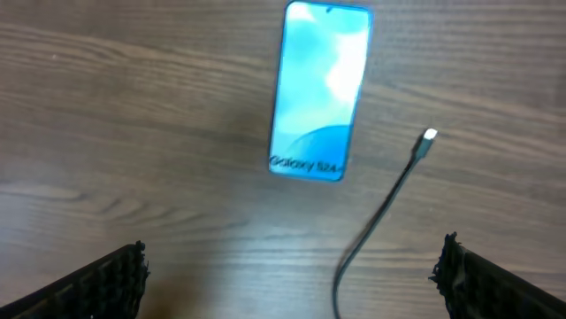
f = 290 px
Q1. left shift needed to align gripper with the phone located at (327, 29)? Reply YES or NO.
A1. NO

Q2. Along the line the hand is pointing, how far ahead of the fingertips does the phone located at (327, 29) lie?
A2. 8.0 inches

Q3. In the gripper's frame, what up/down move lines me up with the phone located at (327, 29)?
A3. up by 2.5 inches

